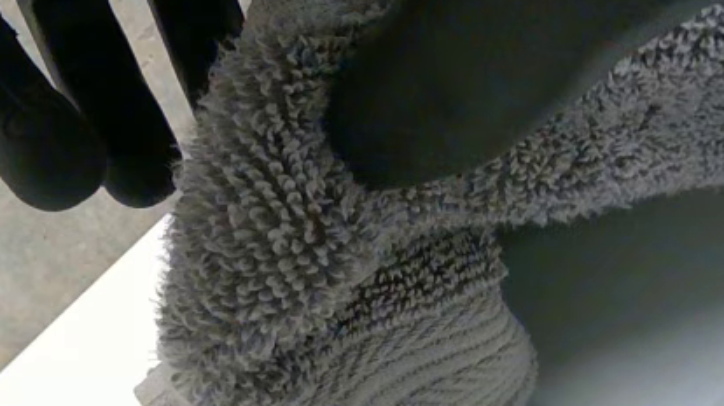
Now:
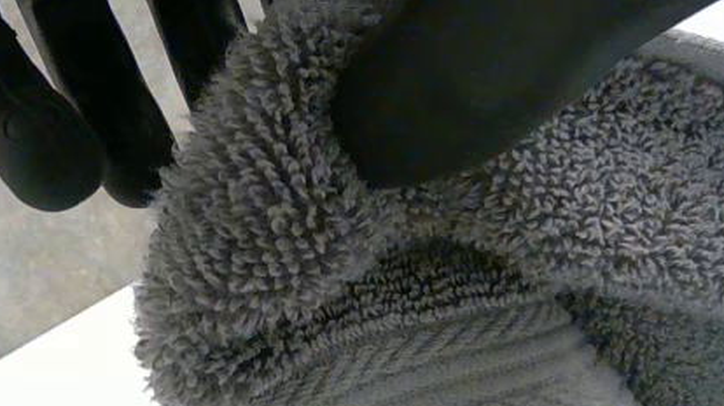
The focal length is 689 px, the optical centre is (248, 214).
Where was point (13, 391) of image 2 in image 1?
[41, 378]
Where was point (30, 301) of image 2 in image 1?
[36, 288]
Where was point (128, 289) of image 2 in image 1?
[130, 252]
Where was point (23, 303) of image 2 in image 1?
[30, 291]
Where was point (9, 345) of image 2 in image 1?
[27, 336]
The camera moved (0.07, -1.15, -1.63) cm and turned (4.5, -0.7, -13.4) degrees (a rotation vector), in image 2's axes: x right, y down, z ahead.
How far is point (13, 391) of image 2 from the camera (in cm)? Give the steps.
Match in image 1: (41, 378)
Lens distortion: small
Corrected for the turn = (41, 378) rotated by (-4.5, 0.7, 13.4) degrees = (7, 382)
Disparity in y = 382 − 391 = -9 px, too small to triangulate
Depth ≈ 59.4 cm
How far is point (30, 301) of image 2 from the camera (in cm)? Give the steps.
Match in image 1: (36, 288)
Lens distortion: small
Corrected for the turn = (36, 288) rotated by (-4.5, 0.7, 13.4) degrees = (26, 292)
Disparity in y = 292 − 301 = -9 px, too small to triangulate
Depth ≈ 68.8 cm
